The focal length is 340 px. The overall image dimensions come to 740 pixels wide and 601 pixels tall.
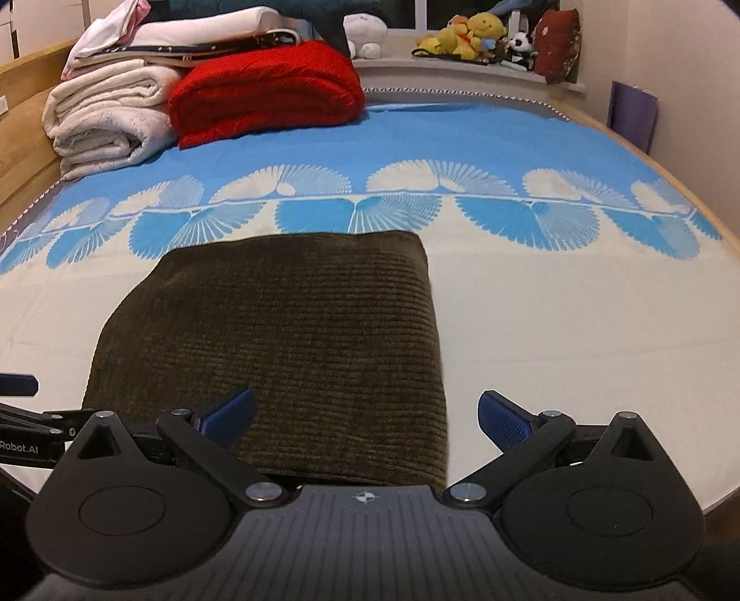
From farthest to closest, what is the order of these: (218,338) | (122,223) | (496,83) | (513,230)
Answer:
(496,83) → (122,223) → (513,230) → (218,338)

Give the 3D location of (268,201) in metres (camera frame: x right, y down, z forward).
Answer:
(-0.180, -0.197, 0.576)

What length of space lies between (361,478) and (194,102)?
1024 millimetres

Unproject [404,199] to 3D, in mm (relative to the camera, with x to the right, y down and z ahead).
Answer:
(57, -187, 553)

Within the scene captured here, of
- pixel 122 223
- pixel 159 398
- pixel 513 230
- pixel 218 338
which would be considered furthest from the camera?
pixel 122 223

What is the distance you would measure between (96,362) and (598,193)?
860 mm

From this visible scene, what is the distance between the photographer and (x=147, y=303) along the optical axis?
30.1cm

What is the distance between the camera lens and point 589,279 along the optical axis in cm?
40.0

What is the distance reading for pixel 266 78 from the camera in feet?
2.406

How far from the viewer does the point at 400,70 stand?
1146 mm

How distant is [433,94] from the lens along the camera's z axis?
3.731 ft

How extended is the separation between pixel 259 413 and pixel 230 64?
3.111 ft

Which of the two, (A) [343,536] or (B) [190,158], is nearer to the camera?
(A) [343,536]

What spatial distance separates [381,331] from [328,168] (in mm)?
497

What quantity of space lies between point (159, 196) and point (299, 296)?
58.9 centimetres

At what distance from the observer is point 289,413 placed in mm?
237

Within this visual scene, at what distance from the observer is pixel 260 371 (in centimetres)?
26.2

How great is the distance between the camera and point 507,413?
101 mm

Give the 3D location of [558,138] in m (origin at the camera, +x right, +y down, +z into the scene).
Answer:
(0.546, -0.507, 0.808)

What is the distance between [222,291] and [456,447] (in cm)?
25.1

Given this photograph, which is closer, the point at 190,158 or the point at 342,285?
the point at 342,285

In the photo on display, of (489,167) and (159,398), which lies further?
(489,167)

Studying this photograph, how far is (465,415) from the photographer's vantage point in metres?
0.283
